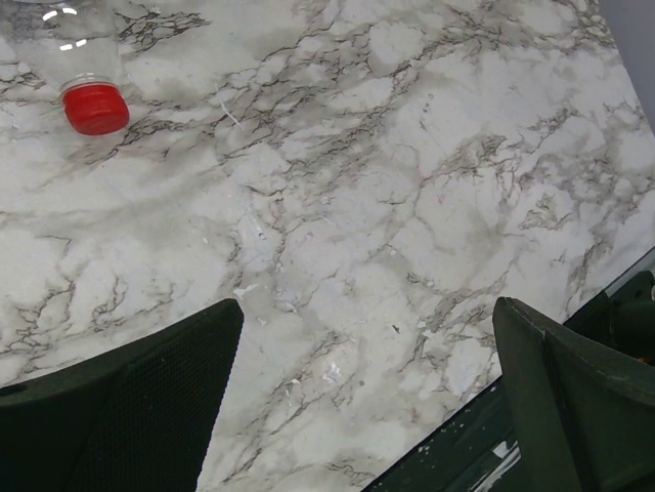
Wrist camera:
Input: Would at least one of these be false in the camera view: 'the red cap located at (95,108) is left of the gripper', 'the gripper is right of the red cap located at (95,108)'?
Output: No.
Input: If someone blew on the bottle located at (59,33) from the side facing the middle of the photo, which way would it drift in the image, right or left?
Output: Left.
